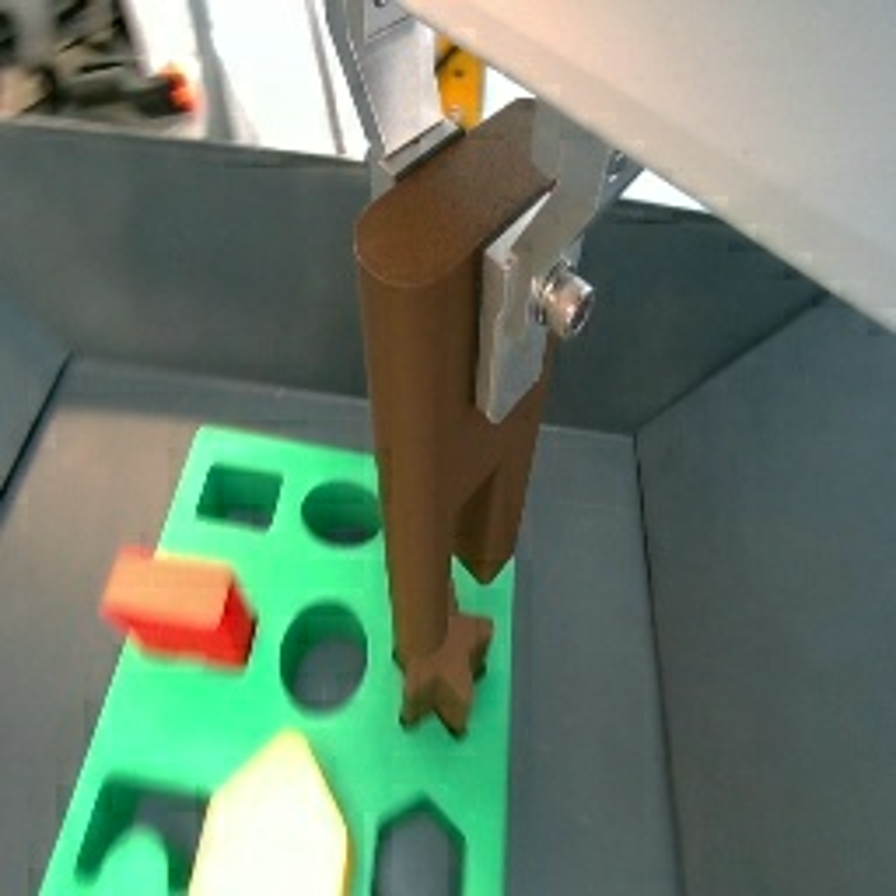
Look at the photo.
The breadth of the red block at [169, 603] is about 1.9 inches.
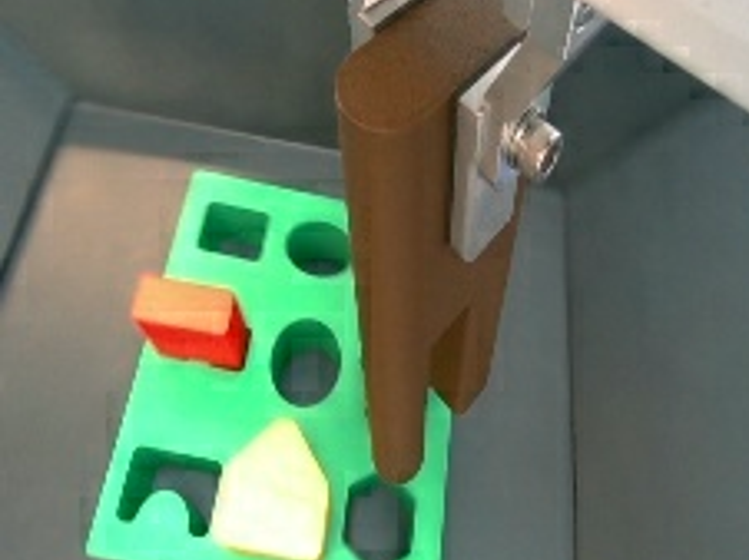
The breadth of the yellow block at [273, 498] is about 2.4 inches.
